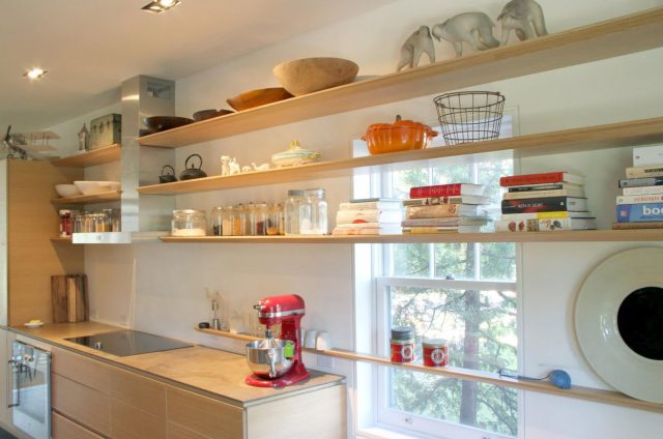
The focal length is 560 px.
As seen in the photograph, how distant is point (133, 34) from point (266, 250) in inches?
52.2

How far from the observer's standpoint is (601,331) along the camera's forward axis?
1882mm

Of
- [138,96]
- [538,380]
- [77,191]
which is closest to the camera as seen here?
[538,380]

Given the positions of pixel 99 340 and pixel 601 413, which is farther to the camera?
pixel 99 340

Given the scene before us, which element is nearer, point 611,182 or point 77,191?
point 611,182

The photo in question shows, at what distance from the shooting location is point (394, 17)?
2.50 meters

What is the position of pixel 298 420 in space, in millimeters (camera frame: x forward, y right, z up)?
(2473, -145, -894)

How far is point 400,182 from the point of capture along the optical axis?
2699 millimetres

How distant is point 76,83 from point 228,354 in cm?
213

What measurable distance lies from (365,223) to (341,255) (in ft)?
1.31

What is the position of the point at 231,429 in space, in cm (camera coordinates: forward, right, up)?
(234, -42, -88)

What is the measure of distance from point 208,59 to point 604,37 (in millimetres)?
2289

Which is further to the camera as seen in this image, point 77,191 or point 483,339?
point 77,191

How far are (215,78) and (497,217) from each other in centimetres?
208

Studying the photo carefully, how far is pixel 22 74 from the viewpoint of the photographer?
11.6 ft

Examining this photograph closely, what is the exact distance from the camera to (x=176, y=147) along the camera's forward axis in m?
3.73

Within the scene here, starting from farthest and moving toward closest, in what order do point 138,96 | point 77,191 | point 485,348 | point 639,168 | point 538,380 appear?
1. point 77,191
2. point 138,96
3. point 485,348
4. point 538,380
5. point 639,168

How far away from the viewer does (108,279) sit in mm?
4582

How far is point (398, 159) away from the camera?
7.18 feet

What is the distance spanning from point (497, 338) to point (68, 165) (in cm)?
396

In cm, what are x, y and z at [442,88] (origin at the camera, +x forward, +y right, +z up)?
(228, 46, 54)

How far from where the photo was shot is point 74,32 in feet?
9.32

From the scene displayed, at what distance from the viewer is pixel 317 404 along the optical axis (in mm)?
2539
